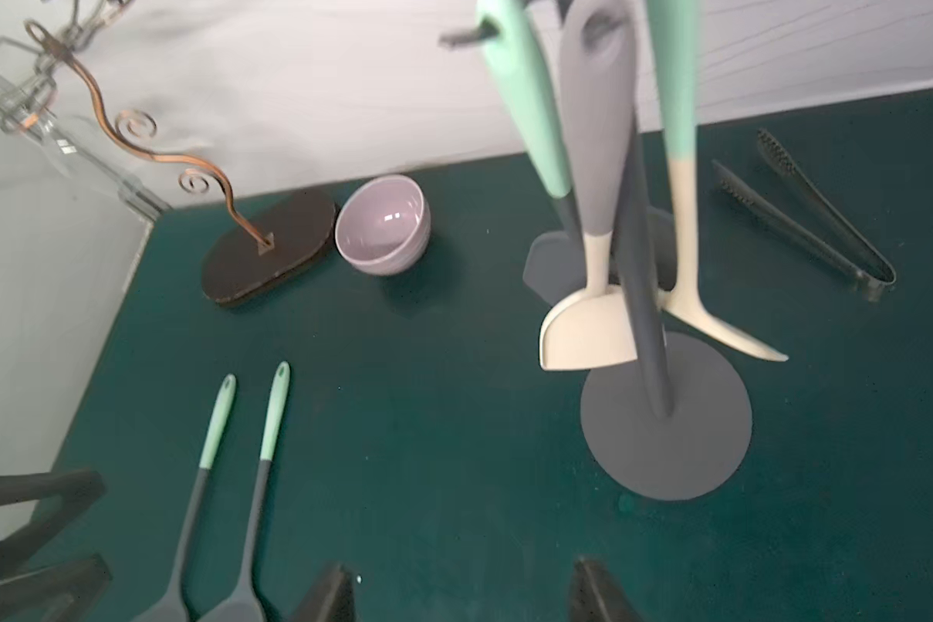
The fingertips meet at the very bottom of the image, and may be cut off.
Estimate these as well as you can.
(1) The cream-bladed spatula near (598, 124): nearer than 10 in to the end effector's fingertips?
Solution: yep
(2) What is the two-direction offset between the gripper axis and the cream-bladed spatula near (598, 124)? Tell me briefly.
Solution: Shift 4.9 cm right and 5.6 cm up.
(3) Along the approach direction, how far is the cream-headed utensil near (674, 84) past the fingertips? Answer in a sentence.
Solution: The cream-headed utensil near (674, 84) lies ahead of the gripper tips, along the gripper axis, by 14.1 cm.
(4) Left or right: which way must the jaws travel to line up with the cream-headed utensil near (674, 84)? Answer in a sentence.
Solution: Horizontally, the cream-headed utensil near (674, 84) is offset from the gripper to the right.
